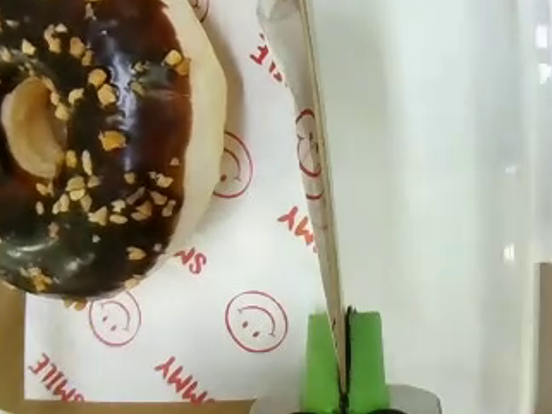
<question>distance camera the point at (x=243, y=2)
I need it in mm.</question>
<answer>146 mm</answer>
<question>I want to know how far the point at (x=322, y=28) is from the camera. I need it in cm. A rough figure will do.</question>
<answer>20 cm</answer>
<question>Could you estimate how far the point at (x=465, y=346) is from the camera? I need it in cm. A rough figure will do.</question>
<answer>22 cm</answer>
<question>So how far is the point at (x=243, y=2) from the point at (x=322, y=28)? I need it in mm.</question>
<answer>61 mm</answer>
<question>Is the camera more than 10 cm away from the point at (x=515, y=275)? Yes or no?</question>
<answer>Yes</answer>
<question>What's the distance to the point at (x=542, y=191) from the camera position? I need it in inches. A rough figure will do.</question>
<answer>7 in</answer>
